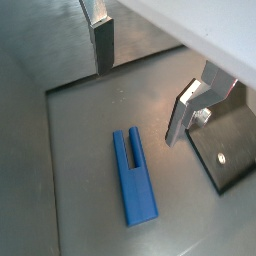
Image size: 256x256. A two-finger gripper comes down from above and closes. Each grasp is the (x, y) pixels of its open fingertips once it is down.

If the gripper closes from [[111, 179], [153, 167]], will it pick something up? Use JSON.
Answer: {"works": true}

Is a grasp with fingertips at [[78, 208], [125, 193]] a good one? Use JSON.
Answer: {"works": false, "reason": "finger_hits_object"}

